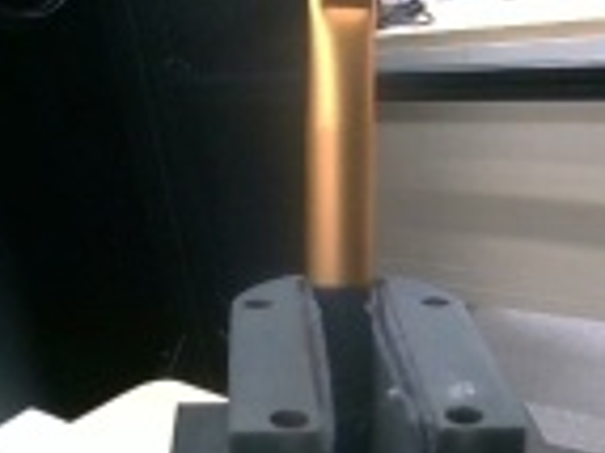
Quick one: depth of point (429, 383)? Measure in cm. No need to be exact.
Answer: 8 centimetres or so.
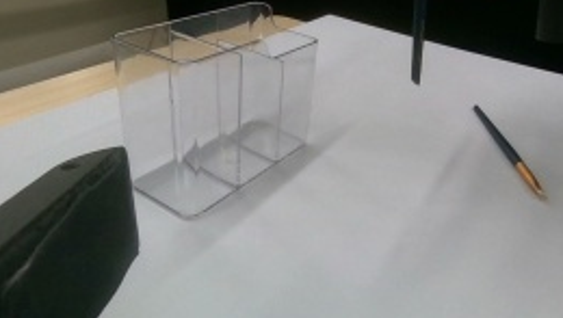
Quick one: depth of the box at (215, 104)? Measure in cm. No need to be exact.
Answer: 26 centimetres or so.
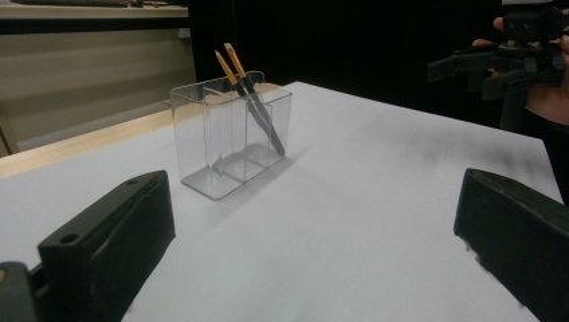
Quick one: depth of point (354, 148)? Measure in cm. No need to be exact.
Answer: 42 centimetres or so.
